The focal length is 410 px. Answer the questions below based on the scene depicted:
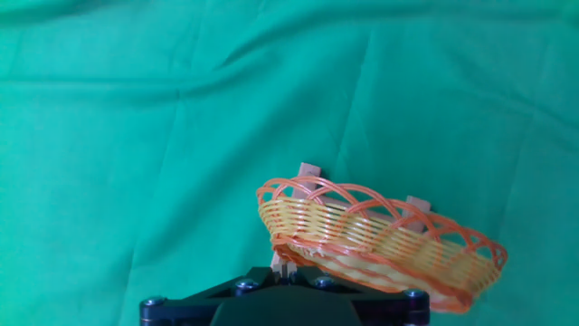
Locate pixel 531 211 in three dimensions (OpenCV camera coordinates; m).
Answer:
(0.247, 0.054, 0.426)

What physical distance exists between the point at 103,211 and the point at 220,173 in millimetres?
126

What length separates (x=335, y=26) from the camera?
1.399ft

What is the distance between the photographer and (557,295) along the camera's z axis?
0.42 meters

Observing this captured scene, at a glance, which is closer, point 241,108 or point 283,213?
point 283,213

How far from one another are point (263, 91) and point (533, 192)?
0.979 ft

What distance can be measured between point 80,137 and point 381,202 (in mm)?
318

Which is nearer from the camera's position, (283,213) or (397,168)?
(283,213)

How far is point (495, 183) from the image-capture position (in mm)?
426

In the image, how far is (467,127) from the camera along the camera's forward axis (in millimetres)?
427

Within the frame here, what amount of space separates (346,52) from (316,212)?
7.91 inches

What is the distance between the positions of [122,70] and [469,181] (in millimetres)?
378

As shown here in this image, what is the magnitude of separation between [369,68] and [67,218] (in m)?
0.35

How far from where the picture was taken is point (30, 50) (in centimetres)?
42.4

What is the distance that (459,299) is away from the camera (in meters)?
0.30

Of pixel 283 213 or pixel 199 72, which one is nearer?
pixel 283 213

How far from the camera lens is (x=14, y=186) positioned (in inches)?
16.67

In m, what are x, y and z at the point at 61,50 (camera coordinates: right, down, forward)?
(-0.239, -0.112, 0.425)

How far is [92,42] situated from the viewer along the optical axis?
42.5 centimetres

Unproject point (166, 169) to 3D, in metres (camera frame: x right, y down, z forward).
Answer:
(-0.130, 0.011, 0.425)

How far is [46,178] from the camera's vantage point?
424mm
